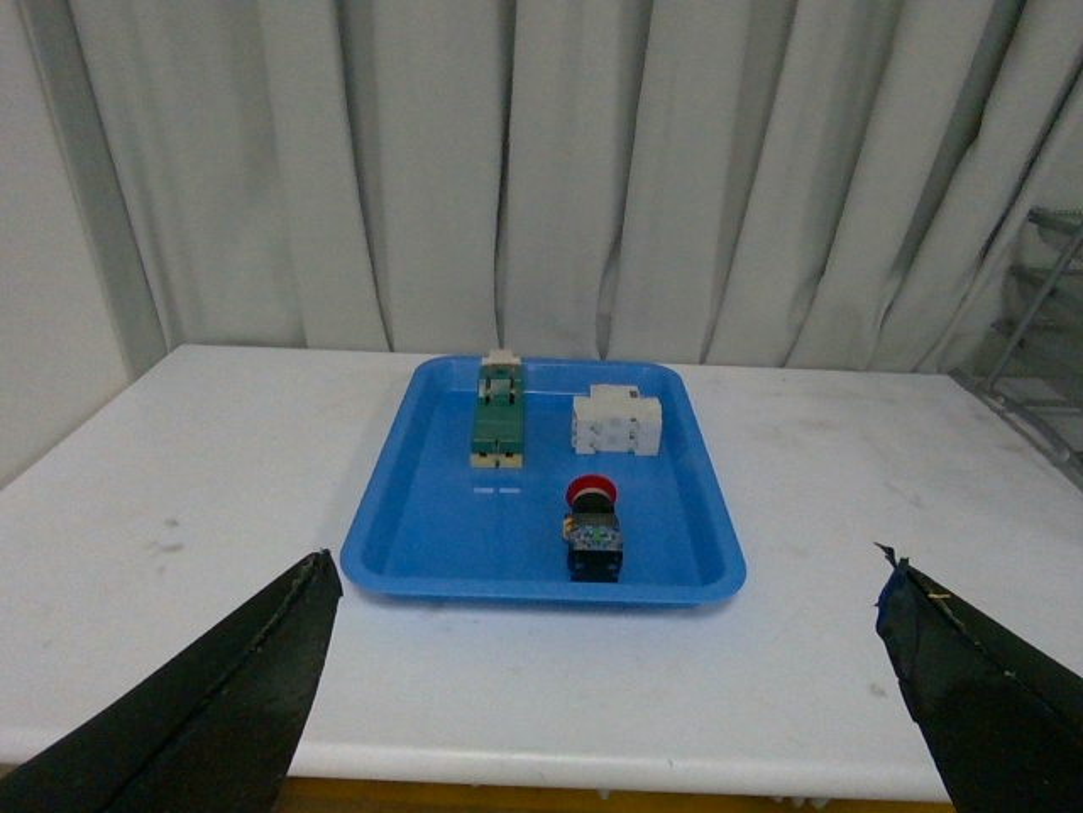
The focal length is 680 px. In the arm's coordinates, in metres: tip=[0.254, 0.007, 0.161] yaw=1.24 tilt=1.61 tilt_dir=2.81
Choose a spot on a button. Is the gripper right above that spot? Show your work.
Button: at (593, 530)
Where the gripper would land: below the picture
Gap right in the picture ≈ 0.034 m
Gap up in the picture ≈ 0.286 m
Picture right, in the arm's axes = (cos(yaw), sin(yaw)) = (cos(1.24), sin(1.24)) = (0.325, 0.946)
Picture up, in the arm's axes = (-sin(yaw), cos(yaw)) = (-0.946, 0.325)
Move = gap right × picture right + gap up × picture up = 0.034 × (0.325, 0.946) + 0.286 × (-0.946, 0.325) = (-0.260, 0.125) m
Goal = tip + move = (0.254, 0.007) + (-0.260, 0.125) = (-0.006, 0.132) m
Distance to move = √((-0.260)² + 0.125²) = 0.288 m
Lined up (within 0.02 m)? 0.288 ≥ 0.02, so no
